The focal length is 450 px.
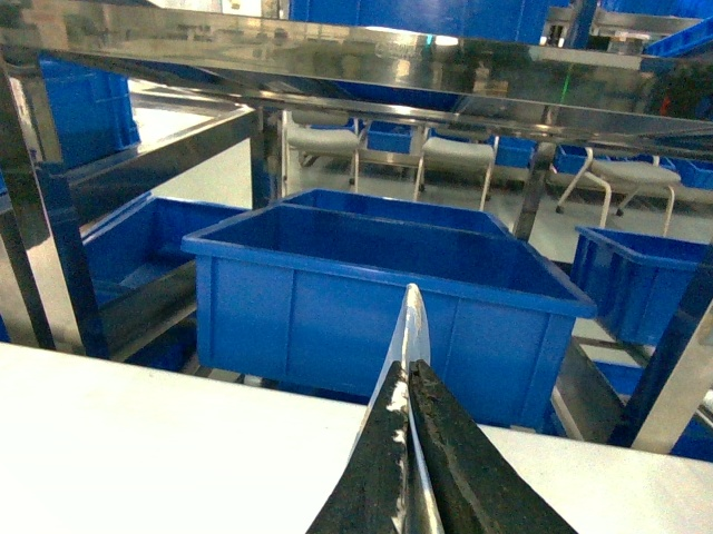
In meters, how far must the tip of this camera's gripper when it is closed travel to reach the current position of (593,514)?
0.39

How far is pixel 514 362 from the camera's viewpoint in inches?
20.25

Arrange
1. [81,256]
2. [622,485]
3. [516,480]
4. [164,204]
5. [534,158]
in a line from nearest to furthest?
[516,480]
[622,485]
[81,256]
[534,158]
[164,204]

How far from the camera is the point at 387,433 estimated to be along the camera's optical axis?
0.07 m

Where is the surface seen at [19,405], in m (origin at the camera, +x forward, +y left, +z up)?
(0.431, 0.334, -0.122)

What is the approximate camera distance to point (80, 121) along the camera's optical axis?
62.6 cm

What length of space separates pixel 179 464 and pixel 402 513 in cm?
39.9

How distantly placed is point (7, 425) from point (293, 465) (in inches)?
10.53

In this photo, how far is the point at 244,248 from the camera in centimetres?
51.8

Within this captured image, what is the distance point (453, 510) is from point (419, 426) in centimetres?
1.6

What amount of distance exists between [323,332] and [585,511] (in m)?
0.32

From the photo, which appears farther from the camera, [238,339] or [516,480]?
[238,339]

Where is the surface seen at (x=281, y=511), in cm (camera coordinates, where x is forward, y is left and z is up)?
(36.6, 6.9, -19.1)

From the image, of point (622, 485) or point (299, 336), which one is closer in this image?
point (622, 485)

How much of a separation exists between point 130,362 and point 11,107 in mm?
355

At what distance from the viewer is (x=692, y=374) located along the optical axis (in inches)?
15.93

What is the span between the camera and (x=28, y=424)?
0.41 m

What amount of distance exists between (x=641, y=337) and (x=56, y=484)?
917mm

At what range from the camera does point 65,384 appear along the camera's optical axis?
457 millimetres

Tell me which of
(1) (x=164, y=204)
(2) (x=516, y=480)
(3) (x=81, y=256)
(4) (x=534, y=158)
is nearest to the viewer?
(2) (x=516, y=480)

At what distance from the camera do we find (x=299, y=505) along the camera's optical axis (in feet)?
1.22

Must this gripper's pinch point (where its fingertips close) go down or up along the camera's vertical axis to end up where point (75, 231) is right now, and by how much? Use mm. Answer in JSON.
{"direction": "up", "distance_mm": 73}

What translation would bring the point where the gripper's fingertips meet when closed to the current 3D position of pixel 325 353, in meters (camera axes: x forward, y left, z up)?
(0.441, 0.057, -0.067)

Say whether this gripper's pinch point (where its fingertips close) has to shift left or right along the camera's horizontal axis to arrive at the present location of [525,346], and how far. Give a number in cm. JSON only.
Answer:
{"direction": "right", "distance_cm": 17.1}

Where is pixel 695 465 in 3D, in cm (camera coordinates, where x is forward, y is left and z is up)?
(44.0, -32.5, -18.5)

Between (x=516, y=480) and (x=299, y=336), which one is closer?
(x=516, y=480)

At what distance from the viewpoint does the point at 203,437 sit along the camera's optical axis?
422 millimetres
